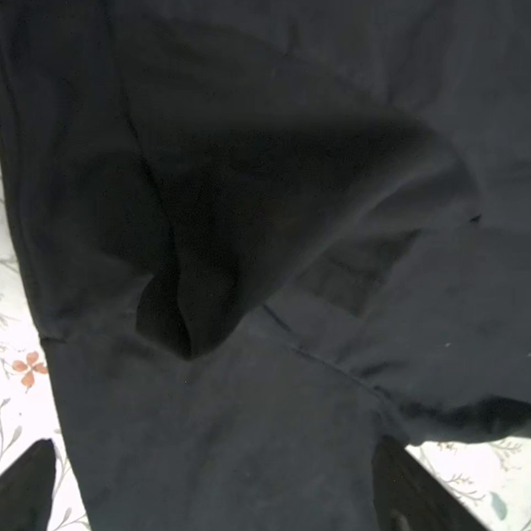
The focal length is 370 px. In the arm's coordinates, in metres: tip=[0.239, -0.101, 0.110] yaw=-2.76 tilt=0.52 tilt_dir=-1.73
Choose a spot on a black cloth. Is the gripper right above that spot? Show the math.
Black cloth: pixel (349, 76)
Going straight down, the gripper lands at: (154, 353)
Offset right in the picture ≈ 0.109 m
Offset up in the picture ≈ 0.137 m
Picture right, in the arm's axes = (cos(yaw), sin(yaw)) = (cos(-2.76), sin(-2.76)) = (-0.928, -0.372)
Picture up, in the arm's axes = (-sin(yaw), cos(yaw)) = (0.372, -0.928)
Move = offset right × picture right + offset up × picture up = 0.109 × (-0.928, -0.372) + 0.137 × (0.372, -0.928) = (-0.050, -0.168) m
Goal = tip + move = (0.239, -0.101) + (-0.050, -0.168) = (0.189, -0.269) m
Length of the move = √((-0.050)² + (-0.168)²) = 0.175 m
Lined up (within 0.02 m)? 0.175 ≥ 0.02, so no
